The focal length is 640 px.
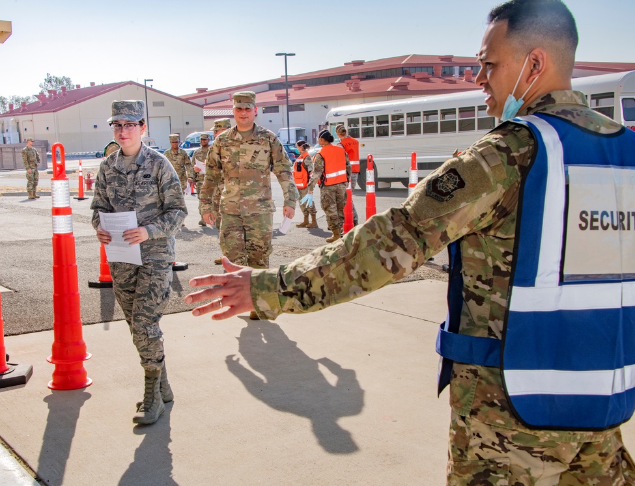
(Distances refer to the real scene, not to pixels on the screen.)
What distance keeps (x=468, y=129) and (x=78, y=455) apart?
18.9m

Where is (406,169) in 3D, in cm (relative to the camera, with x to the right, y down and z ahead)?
(306, -253, 2216)

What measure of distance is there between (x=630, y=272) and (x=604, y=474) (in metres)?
0.59

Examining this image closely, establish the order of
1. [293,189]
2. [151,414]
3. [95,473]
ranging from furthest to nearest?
[293,189] > [151,414] > [95,473]

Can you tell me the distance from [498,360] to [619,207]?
535 mm

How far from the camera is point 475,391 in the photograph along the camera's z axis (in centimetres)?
184

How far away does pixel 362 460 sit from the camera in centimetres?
349

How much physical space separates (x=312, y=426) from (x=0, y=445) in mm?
1789

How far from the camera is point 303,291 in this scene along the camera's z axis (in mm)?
1754

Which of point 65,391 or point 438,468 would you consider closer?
point 438,468

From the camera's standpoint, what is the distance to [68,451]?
3.60 meters

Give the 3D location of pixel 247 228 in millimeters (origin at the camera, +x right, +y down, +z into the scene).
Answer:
(-705, -152, 6521)

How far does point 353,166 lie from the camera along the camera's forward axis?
49.6 feet

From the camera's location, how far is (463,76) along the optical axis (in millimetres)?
64188

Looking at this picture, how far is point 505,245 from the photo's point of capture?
1.77 m

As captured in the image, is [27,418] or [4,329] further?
[4,329]

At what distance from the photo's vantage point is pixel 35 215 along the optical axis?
1683 cm

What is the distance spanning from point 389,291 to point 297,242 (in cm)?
439

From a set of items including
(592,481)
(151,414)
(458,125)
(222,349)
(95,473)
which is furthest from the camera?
(458,125)

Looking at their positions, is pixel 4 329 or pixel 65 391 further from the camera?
pixel 4 329

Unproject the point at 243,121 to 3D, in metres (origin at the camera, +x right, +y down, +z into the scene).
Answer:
(-0.74, -1.22, 6.46)

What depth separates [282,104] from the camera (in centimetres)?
6416

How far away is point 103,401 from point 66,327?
665 mm
